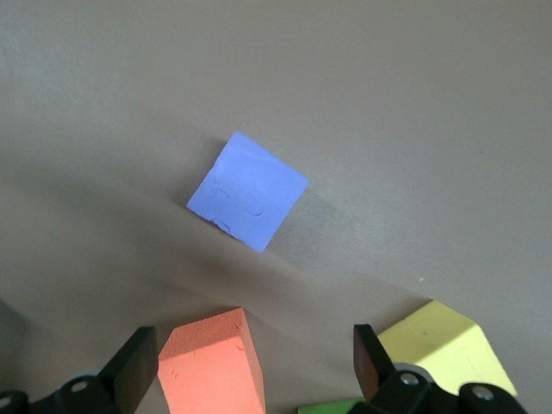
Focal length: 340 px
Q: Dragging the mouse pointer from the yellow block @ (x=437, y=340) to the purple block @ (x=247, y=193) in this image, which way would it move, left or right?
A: left
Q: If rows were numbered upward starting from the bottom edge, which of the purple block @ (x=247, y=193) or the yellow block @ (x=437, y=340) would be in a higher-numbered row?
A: the purple block
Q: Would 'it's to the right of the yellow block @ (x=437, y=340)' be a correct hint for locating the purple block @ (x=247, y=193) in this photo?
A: no
